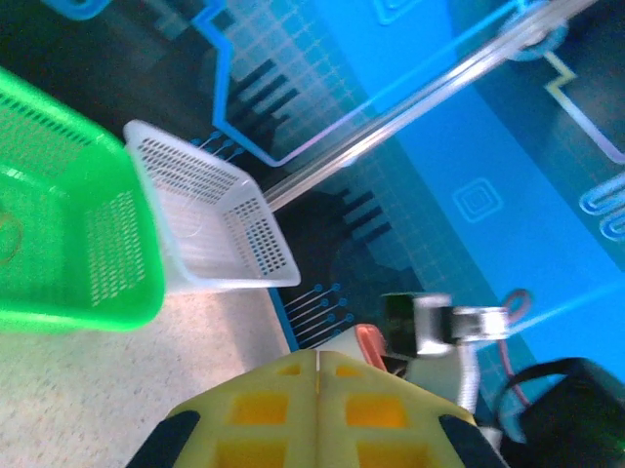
<question>Point (575, 158) further away than point (70, 196)?
1. No 2. Yes</question>
<answer>2</answer>
<question>need distance point (297, 378) to point (515, 308)
1. 1363 millimetres 2. 715 millimetres</question>
<answer>2</answer>
<question>Tell me if point (105, 90) is beyond 1000 millimetres from the camera.
1. Yes 2. No</question>
<answer>2</answer>
<question>If I'm looking through this camera, how far away is point (297, 378)?
1. 119 millimetres 2. 76 millimetres</question>
<answer>2</answer>
